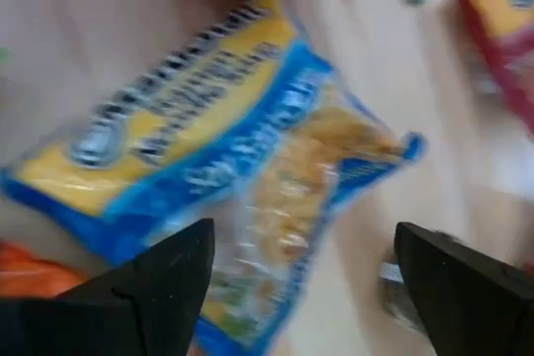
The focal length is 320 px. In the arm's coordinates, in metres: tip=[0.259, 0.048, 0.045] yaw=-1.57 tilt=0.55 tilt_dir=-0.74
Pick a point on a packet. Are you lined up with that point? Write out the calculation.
Packet: at (530, 34)
Where the gripper would land: (291, 230)
Offset right in the picture ≈ 0.172 m
Offset up in the picture ≈ 0.115 m
Picture right, in the arm's axes = (cos(yaw), sin(yaw)) = (cos(-1.57), sin(-1.57)) = (0.001, -1.000)
Picture up, in the arm's axes = (-sin(yaw), cos(yaw)) = (1.000, 0.001)
Move = offset right * picture right + offset up * picture up = 0.172 * (0.001, -1.000) + 0.115 * (1.000, 0.001) = (0.115, -0.172) m
Goal = tip + move = (0.259, 0.048) + (0.115, -0.172) = (0.374, -0.124) m
Length of the move = sqrt(0.115^2 + (-0.172)^2) = 0.207 m
Lined up (within 0.02 m)? 0.207 >= 0.02, so no
